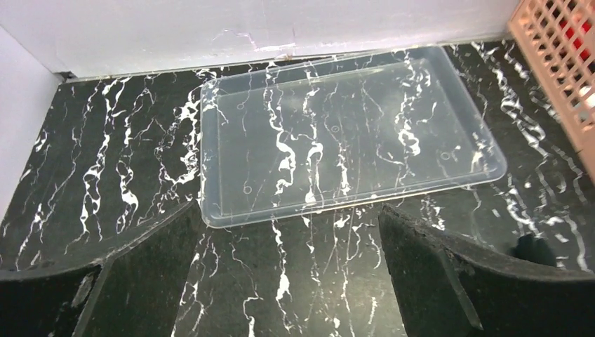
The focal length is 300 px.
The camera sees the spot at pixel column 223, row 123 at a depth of 0.45 m.
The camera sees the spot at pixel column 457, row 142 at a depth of 0.41 m.
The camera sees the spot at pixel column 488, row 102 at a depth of 0.43 m.
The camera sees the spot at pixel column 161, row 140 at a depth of 0.45 m.
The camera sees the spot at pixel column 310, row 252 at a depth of 0.36 m.
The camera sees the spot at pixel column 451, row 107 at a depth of 0.43 m.
